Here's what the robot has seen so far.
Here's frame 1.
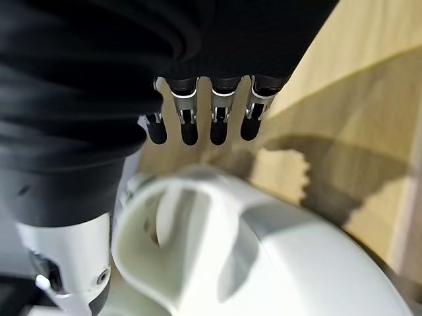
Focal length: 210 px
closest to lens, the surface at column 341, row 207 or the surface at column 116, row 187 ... the surface at column 116, row 187
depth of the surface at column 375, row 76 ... 164 millimeters
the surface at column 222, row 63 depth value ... 73 millimeters
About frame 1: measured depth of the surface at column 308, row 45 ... 69 millimeters
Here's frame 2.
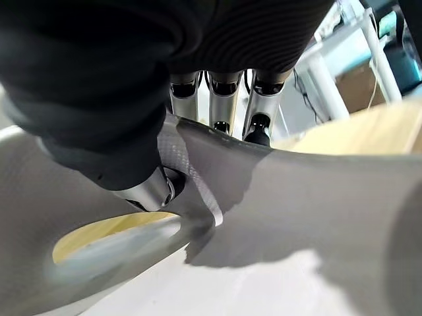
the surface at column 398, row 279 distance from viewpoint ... 87 millimeters
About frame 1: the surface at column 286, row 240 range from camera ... 128 millimeters
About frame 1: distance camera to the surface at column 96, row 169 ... 61 millimeters
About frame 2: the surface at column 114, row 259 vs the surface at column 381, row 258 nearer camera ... the surface at column 381, row 258
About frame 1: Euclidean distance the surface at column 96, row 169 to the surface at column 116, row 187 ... 13 millimeters
